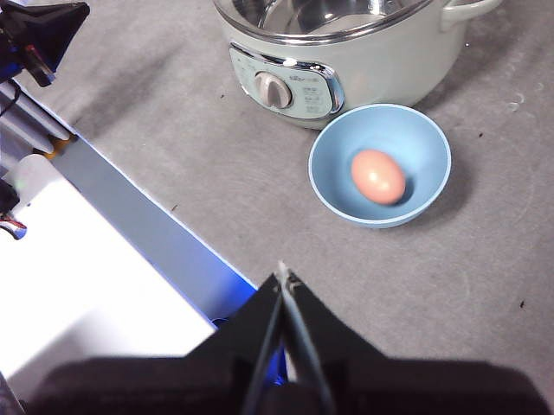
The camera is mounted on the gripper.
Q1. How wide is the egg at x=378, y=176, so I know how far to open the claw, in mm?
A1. 41

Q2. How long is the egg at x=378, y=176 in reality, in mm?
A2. 58

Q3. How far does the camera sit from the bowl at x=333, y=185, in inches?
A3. 14.7

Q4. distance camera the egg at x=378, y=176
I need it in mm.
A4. 350

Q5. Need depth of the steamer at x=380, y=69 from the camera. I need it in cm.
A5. 33.0

